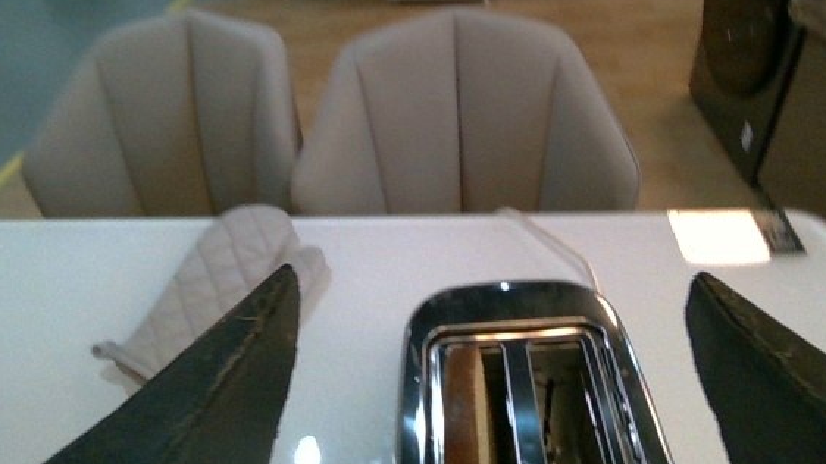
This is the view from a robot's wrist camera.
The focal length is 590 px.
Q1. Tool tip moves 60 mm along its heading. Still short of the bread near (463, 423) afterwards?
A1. Yes

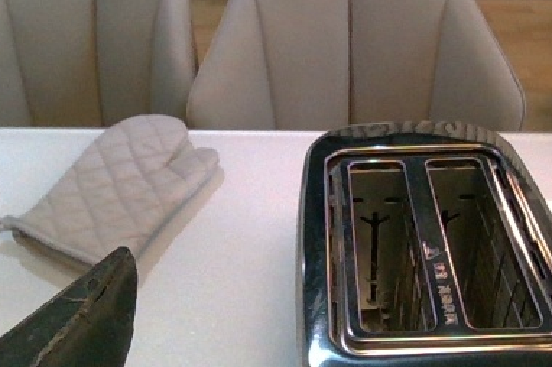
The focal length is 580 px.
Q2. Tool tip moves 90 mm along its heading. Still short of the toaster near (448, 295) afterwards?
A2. Yes

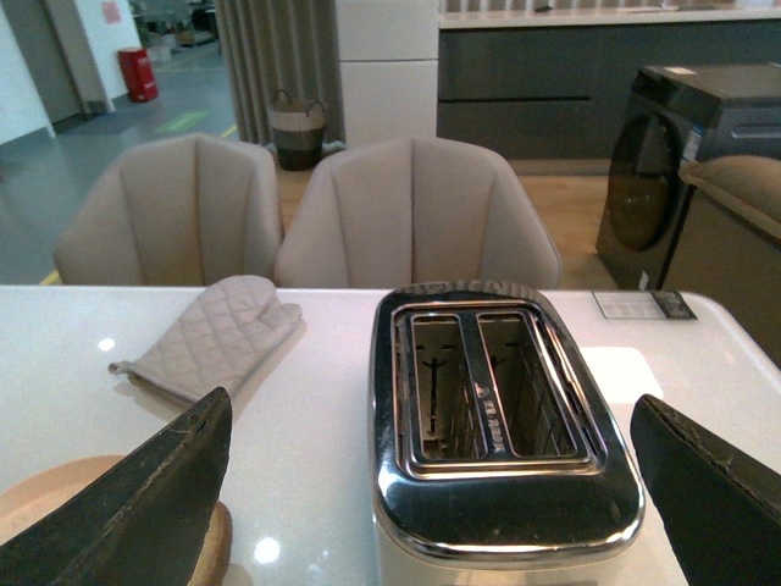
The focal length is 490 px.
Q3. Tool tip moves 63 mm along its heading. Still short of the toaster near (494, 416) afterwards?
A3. Yes

